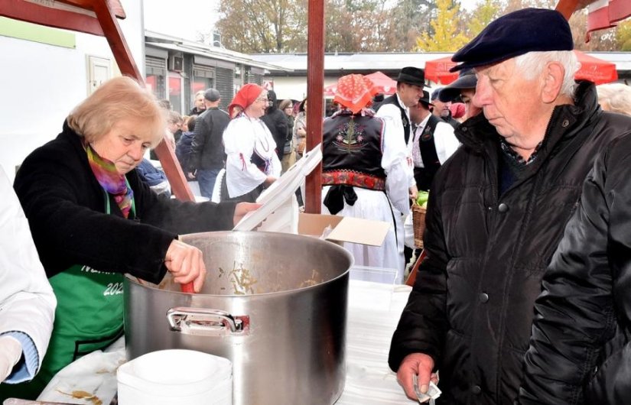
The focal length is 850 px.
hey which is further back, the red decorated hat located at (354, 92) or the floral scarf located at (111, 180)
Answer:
The red decorated hat
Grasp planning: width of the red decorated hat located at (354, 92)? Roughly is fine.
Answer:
0.2 meters
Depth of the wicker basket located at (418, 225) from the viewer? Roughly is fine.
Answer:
4.3 meters
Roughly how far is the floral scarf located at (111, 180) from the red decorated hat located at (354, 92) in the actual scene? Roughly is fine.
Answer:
1.9 meters
